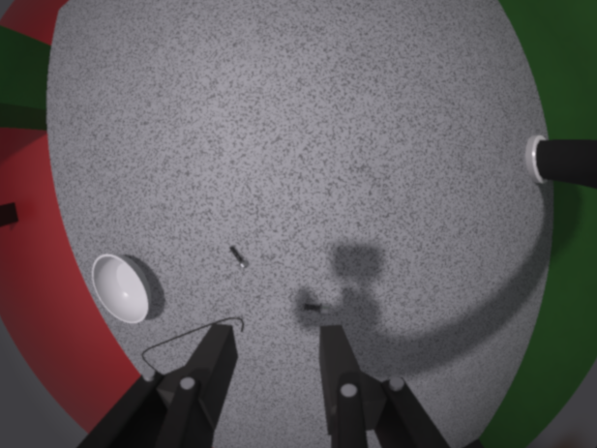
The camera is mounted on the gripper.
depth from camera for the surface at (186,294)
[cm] Approximately 29.1 centimetres
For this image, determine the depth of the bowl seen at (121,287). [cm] Approximately 28.2 centimetres
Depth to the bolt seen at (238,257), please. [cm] Approximately 27.3 centimetres
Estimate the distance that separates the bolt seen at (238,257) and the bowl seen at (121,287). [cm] Approximately 21.3 centimetres
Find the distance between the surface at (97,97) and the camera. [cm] Approximately 22.3 centimetres
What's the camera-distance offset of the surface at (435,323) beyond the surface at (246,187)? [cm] Approximately 5.5 centimetres
